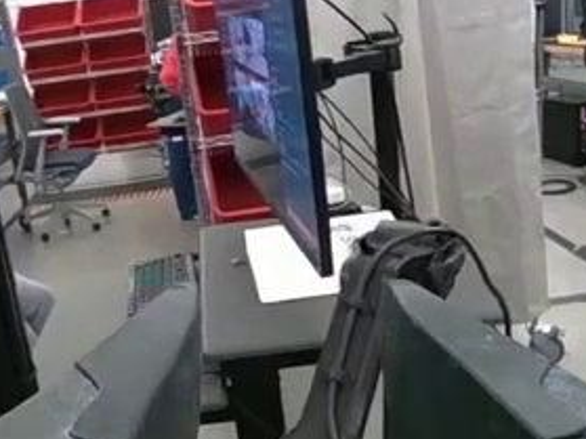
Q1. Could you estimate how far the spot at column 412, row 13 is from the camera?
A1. Estimated at 2.254 m.

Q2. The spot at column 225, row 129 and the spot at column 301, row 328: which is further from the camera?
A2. The spot at column 225, row 129 sits farther back.

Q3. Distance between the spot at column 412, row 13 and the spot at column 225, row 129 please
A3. Around 0.733 m, point to point.

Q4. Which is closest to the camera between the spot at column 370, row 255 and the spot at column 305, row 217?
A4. The spot at column 370, row 255 sits closer.

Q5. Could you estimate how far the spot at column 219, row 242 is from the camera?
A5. About 1.425 m.

